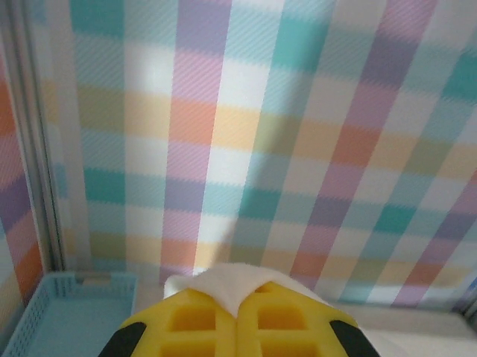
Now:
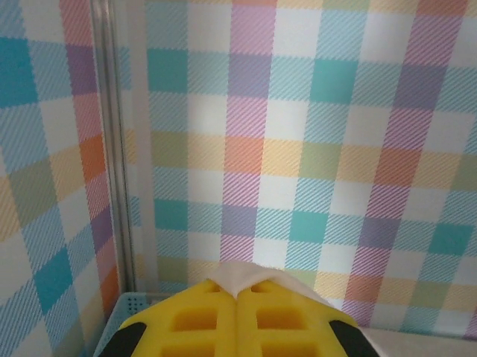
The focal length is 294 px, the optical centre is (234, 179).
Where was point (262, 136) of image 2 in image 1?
[215, 101]
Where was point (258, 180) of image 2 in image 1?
[208, 151]
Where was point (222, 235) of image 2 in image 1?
[165, 210]
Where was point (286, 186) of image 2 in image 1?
[238, 160]
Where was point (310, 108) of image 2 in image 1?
[271, 74]
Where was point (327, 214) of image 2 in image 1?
[280, 192]
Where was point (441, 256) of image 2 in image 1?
[384, 235]
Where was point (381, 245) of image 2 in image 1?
[330, 224]
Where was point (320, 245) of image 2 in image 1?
[270, 222]
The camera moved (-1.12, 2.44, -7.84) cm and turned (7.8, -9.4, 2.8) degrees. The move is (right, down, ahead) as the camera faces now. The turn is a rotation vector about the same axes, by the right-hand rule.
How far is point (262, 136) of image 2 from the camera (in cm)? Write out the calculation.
Same point in image 1: (215, 101)
Lens distortion: small
Corrected for the turn = (215, 101) rotated by (-7.8, 9.4, -2.8) degrees = (261, 142)
Disparity in y = 142 - 136 = 6 px, too small to triangulate
Depth by eye ~ 65.5 cm
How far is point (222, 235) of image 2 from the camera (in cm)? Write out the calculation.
Same point in image 1: (165, 210)
Lens distortion: small
Corrected for the turn = (165, 210) rotated by (-7.8, 9.4, -2.8) degrees = (216, 252)
Disparity in y = 252 - 235 = 17 px
Pixels from centre = 252 - 179 = 73 px
Depth = (focal length * move down - pixels from centre * move ahead) / disparity = (294 * 2.44 - 73 * (-7.84)) / 17 = (717.36 - (-572.32)) / 17 = 1289.68 / 17 = 75.9 cm
